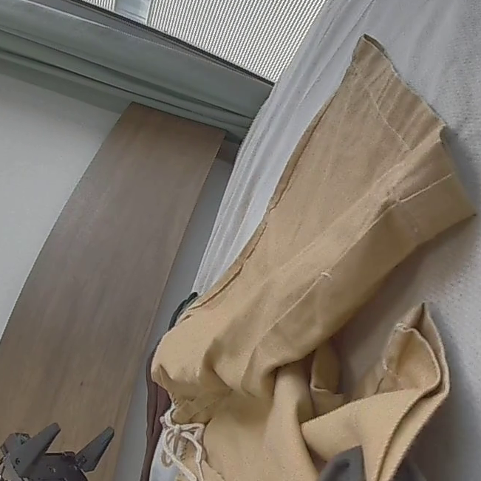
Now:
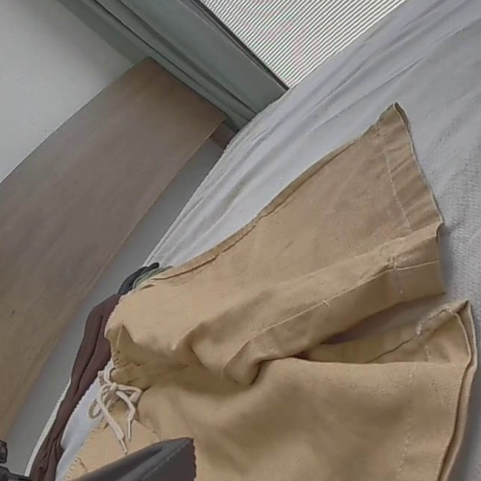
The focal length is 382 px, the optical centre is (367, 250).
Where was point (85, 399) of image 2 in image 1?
[158, 448]
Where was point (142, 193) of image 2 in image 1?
[169, 231]
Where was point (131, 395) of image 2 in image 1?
[195, 433]
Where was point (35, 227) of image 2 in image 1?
[77, 298]
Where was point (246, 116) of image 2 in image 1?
[244, 124]
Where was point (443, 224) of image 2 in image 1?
[446, 128]
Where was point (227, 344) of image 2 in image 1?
[242, 356]
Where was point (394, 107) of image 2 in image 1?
[364, 39]
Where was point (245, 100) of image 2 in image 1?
[238, 109]
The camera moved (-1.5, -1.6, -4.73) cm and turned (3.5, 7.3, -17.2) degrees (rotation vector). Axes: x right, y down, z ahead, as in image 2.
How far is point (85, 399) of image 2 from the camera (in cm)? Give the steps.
Same point in image 1: (158, 448)
Lens distortion: too large to triangulate
Estimated depth: about 43.1 cm
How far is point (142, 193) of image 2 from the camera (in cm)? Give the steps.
Same point in image 1: (169, 231)
Lens distortion: too large to triangulate
Estimated depth: about 110.2 cm
